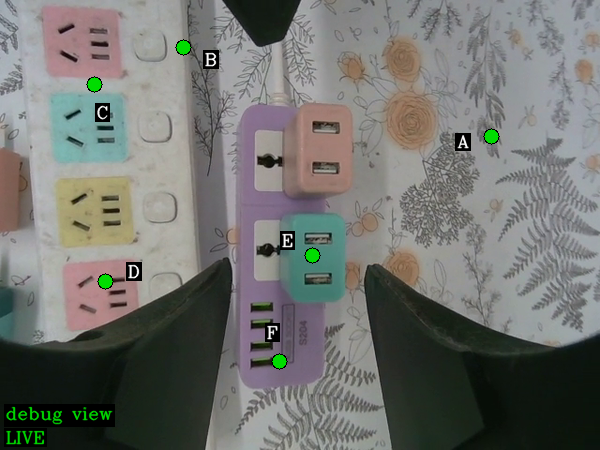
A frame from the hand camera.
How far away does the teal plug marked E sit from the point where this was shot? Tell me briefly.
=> Its depth is about 164 mm.
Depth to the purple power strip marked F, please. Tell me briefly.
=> Close to 208 mm.
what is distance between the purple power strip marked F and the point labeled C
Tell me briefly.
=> It comes to 175 mm.
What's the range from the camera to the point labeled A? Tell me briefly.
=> 275 mm.
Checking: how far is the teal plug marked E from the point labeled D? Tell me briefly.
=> Around 108 mm.
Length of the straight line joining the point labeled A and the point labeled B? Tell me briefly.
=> It's about 223 mm.
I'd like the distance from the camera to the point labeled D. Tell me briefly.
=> That's 186 mm.
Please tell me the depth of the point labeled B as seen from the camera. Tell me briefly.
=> 193 mm, roughly.
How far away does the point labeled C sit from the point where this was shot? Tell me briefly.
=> 183 mm, roughly.
